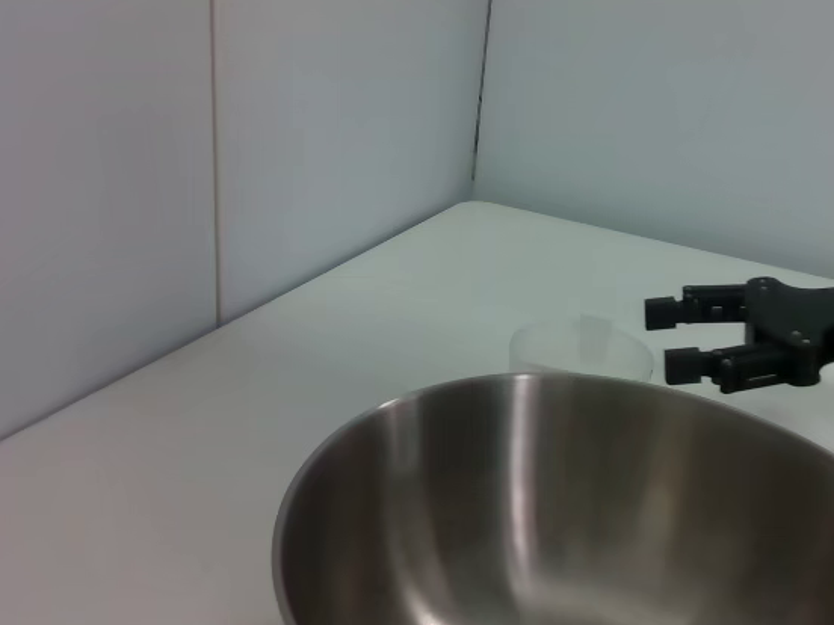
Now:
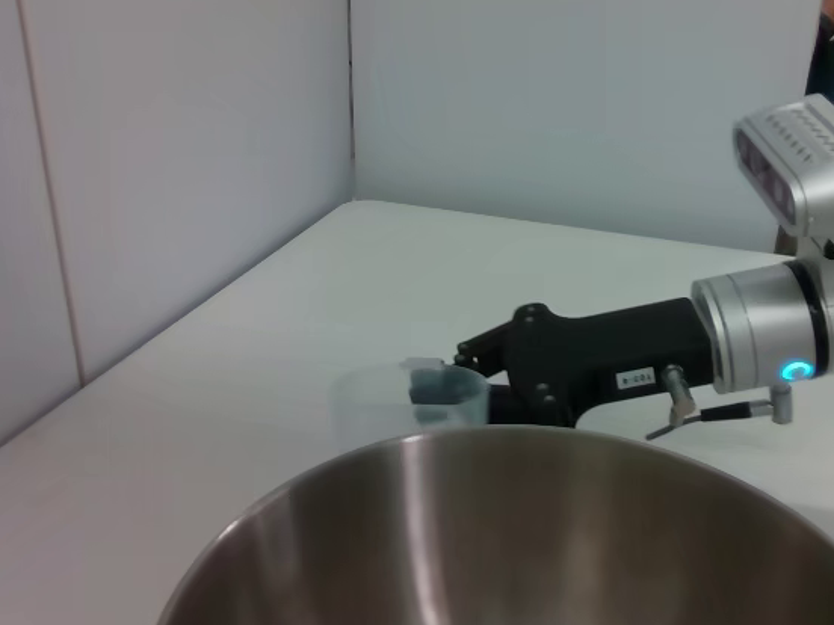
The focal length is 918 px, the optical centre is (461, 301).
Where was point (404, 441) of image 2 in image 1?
[515, 378]
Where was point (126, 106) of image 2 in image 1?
[289, 81]
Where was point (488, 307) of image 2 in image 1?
[590, 304]
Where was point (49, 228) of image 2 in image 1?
[214, 179]
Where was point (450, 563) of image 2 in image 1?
[543, 495]
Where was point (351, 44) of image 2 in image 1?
[485, 54]
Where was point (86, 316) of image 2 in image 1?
[233, 263]
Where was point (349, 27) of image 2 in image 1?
[486, 39]
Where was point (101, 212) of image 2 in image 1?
[258, 172]
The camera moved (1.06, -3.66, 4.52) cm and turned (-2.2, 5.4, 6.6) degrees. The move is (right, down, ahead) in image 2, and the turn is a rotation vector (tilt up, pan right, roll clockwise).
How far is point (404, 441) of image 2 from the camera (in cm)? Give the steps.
Same point in image 1: (515, 378)
Lens distortion: small
Without the rotation = (515, 378) rotated by (2.2, -5.4, -6.6) degrees = (435, 341)
Parallax in y = 341 − 441 = -100 px
Pixels from centre = 341 − 301 = 40 px
Depth = (focal length × move down − pixels from centre × move ahead) / parallax = (918 × (-3.66) − 40 × 4.52) / (-100) = (-3359.88 − 180.8) / (-100) = -3540.68 / (-100) = 35.4 cm
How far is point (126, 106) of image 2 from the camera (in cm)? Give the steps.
Same point in image 1: (289, 81)
Lens distortion: small
Without the rotation = (289, 81) rotated by (2.2, -5.4, -6.6) degrees = (168, 65)
Parallax in x = 168 − 126 = 42 px
Pixels from centre = 168 − 461 = -293 px
Depth = (focal length × move right − pixels from centre × move ahead) / parallax = (918 × 1.06 − (-293) × 4.52) / 42 = (973.08 − (-1324.36)) / 42 = 2297.44 / 42 = 54.7 cm
